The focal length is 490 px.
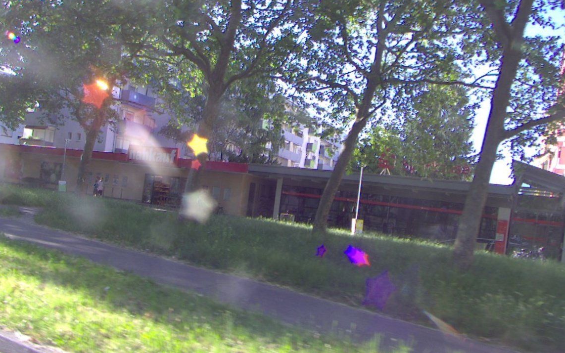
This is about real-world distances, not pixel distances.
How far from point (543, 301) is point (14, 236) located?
10.4 metres

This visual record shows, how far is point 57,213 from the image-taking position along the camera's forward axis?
46.8ft

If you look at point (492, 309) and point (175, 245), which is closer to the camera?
point (492, 309)

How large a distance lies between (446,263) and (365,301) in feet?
13.4

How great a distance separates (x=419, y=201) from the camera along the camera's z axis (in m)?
30.6

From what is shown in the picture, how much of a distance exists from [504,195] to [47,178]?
128 feet

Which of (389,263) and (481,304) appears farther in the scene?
(389,263)

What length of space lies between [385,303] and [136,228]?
22.9 ft

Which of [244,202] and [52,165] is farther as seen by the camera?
[52,165]

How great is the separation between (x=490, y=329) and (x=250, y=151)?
42.9m

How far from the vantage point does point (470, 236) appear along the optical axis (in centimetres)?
1141

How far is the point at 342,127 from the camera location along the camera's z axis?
87.3 feet

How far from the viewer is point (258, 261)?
9.38 meters

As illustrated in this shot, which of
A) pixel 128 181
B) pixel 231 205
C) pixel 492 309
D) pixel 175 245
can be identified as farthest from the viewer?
pixel 128 181

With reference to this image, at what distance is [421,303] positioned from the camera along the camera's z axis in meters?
7.58

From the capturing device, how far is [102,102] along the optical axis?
83.4 ft

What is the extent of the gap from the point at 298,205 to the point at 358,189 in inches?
175

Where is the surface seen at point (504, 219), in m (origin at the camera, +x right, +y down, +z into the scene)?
(12.64, 2.41, 28.48)

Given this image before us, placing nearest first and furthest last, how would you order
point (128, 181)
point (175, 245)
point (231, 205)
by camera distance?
point (175, 245), point (231, 205), point (128, 181)

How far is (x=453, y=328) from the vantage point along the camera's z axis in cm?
687

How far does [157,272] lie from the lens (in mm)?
8182

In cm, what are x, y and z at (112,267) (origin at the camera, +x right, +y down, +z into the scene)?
(-277, 143, 774)

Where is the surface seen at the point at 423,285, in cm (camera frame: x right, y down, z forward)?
(253, 190, 883)
